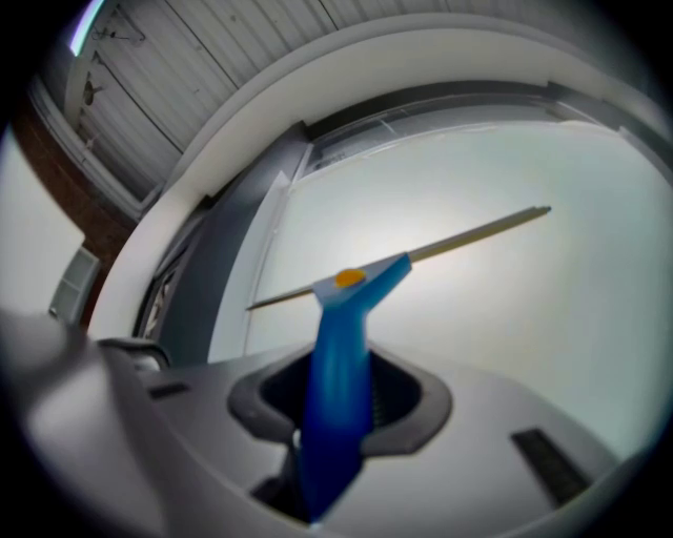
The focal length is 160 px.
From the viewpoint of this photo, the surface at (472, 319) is 10.7 cm away.
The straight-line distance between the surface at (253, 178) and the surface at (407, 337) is 39.6 cm.
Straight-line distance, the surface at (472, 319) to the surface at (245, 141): 119.6 cm.
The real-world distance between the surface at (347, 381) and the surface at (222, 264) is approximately 23.3 cm.
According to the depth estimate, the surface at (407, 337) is 12.6 cm from the camera.
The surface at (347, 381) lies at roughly 6.6 cm from the camera.
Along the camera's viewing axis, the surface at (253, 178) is 30.0 cm out.
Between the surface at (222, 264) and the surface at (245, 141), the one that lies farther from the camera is the surface at (245, 141).
